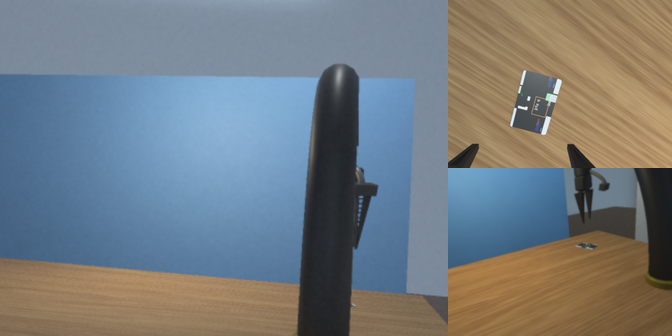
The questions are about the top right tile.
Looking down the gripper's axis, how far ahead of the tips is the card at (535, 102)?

10.8 centimetres

